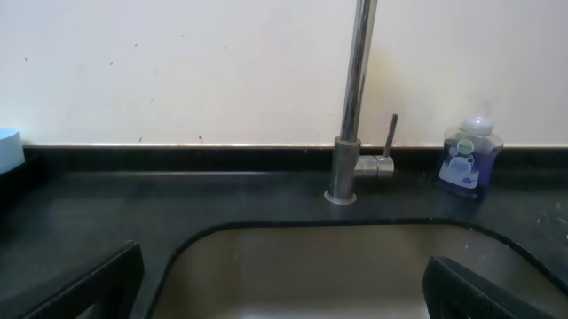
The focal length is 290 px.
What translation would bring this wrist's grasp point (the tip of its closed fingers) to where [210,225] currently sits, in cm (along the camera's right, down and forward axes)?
(-8.4, 4.2, 23.1)

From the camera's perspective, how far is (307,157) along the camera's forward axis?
43.1cm

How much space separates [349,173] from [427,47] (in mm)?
211

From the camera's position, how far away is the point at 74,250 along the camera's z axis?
291mm

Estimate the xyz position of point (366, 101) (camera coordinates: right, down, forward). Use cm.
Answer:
(12.1, -9.0, 42.5)

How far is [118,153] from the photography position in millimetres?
416

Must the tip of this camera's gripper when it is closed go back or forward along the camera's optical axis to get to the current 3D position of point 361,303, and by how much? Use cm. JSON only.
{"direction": "forward", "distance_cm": 20.2}

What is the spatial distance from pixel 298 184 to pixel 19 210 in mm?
347

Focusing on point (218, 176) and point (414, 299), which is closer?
point (414, 299)

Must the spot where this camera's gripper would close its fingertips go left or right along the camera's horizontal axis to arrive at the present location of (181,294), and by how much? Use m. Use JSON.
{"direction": "left", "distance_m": 0.099}

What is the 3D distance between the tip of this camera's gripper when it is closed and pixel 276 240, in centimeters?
24.7

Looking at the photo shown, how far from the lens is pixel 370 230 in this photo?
0.343m

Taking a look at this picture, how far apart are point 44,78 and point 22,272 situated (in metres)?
0.255

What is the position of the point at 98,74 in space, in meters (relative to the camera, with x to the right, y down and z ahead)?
(-0.248, -0.117, 0.382)

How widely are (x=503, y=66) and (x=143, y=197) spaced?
53.3cm

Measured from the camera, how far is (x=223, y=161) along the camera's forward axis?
429 mm

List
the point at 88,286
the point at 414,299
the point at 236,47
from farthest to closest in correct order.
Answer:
the point at 236,47, the point at 414,299, the point at 88,286

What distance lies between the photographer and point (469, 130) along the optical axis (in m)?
0.385

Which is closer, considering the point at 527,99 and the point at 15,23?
the point at 15,23

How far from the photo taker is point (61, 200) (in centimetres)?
36.7

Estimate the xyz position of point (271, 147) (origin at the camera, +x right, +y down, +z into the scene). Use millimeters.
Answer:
(-19, -23, 429)

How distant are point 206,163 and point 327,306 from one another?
25.5 centimetres

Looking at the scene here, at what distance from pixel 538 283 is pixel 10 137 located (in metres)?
0.631

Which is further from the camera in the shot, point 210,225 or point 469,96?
point 469,96

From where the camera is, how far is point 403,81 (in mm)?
416

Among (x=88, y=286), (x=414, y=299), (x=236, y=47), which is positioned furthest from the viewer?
(x=236, y=47)

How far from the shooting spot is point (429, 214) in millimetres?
358
